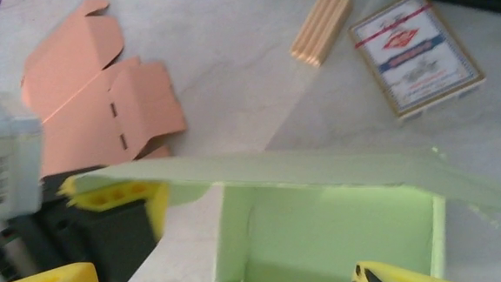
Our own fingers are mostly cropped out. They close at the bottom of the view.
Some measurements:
from the fingertips, is the box @ (423, 68) under 100 millimetres away
Yes or no?
no
To center the gripper's aim on the small wooden block @ (318, 35), which vertical direction in the camera picture?
up
If the end effector travels 200 millimetres straight along where it's pointed, does it stop short of the small wooden block @ (318, 35)? Yes or no?
yes
Is the small wooden block @ (318, 35) positioned to the left or right of the gripper in this frame?
right
